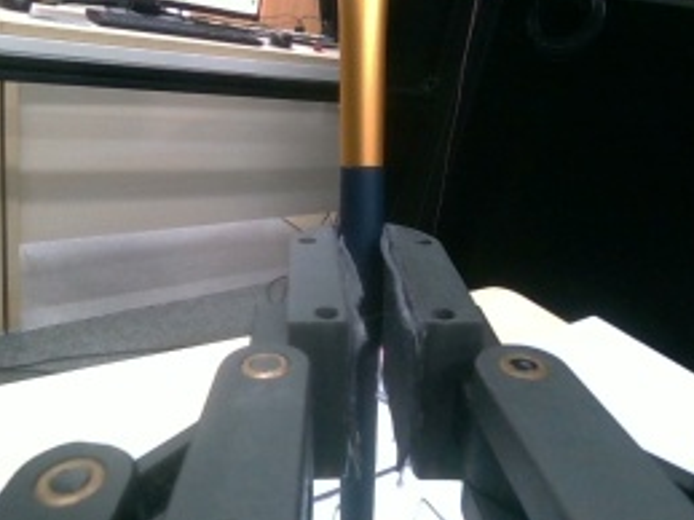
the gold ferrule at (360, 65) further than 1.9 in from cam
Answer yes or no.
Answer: yes
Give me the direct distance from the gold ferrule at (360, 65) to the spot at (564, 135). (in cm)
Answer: ~132.8 cm
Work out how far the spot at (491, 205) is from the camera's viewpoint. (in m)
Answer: ~1.454 m
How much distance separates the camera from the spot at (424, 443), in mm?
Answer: ~80 mm
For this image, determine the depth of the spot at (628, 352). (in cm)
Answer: ~53.0 cm
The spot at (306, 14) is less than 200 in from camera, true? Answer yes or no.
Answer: yes
